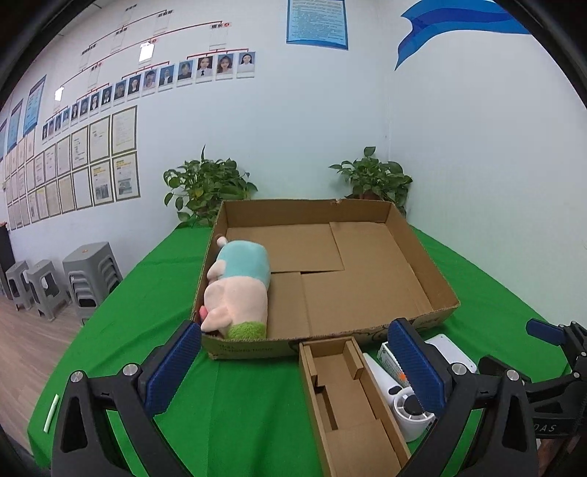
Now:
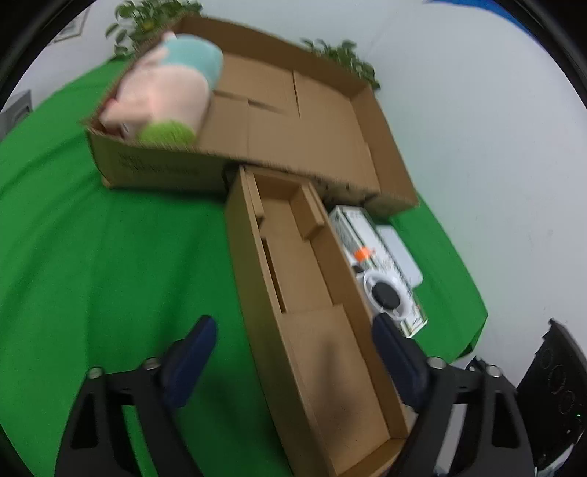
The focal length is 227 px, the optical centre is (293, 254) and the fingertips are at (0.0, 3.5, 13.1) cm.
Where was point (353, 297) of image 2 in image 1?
[384, 415]
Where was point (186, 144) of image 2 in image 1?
[260, 335]
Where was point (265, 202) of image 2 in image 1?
[324, 360]
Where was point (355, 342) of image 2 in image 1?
[389, 442]
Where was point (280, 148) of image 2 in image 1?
[332, 305]
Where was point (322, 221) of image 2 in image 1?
[361, 366]
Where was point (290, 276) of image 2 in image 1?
[343, 407]
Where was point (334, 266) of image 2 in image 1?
[373, 395]
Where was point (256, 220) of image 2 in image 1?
[311, 381]
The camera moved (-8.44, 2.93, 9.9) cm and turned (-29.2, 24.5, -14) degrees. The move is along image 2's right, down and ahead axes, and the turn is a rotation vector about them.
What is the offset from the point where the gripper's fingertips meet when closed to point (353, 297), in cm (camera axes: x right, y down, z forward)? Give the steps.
In image 1: (384, 415)
Lens distortion: too large to triangulate
Depth ~ 18.4 cm
Right of the camera ~ 5.0 cm
Down from the camera ~ 3.6 cm
From the fingertips = (right, down, depth) - fingertips = (5.0, 3.6, 18.4) - (0.0, 3.5, 13.1) = (5.0, 0.1, 5.3) cm
If I closed now, would that point be between the fingertips? no
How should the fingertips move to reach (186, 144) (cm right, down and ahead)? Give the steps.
In image 1: (260, 335)
Lens distortion: too large to triangulate
Depth ~ 18.0 cm
Right of the camera ~ -10.2 cm
Down from the camera ~ -10.5 cm
From the fingertips = (right, down, depth) - fingertips = (-10.2, -10.5, 18.0) - (0.0, 3.5, 13.1) = (-10.2, -14.0, 4.9) cm
If I closed now, would that point be between the fingertips? no
